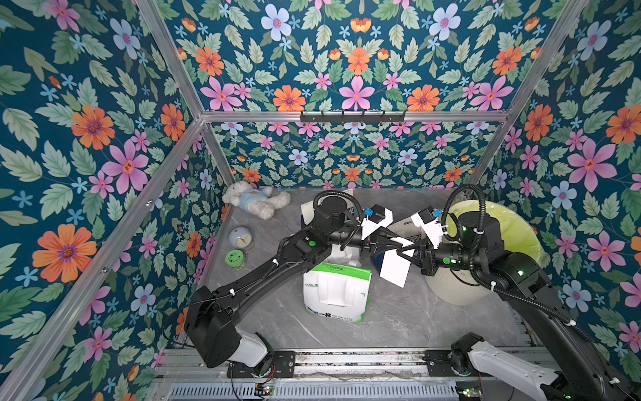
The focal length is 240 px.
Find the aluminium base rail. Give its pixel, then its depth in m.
(318, 366), 0.762 m
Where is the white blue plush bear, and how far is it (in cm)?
(257, 201), 106.8 cm
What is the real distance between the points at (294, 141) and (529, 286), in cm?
93.3
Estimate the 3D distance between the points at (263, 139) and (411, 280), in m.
0.83
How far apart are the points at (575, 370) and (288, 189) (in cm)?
113.9
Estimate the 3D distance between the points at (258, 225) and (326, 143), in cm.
47.3
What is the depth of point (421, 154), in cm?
111.4
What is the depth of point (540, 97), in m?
0.83
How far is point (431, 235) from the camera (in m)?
0.55
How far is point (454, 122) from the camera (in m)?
0.99
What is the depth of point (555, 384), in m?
0.47
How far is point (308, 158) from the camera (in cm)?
113.1
